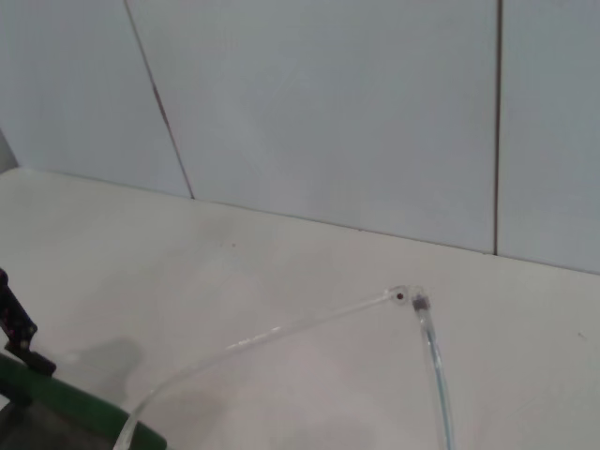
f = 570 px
Operator: Quick one: depth of the pale panelled wall at pixel x=328, y=104, in mm?
Robot: 564 millimetres
Operator: Pick the nearer of pixel x=172, y=157 and pixel x=451, y=115.
Robot: pixel x=451, y=115
Operator: Camera distance of pixel x=185, y=277, in mm?
Robot: 650 millimetres
Operator: Estimate the distance from the camera to pixel x=307, y=419. I need it in mm.
Robot: 454 millimetres
Operator: Tell me which of pixel x=54, y=311 and pixel x=15, y=190 sits nearer to the lens.
Robot: pixel x=54, y=311
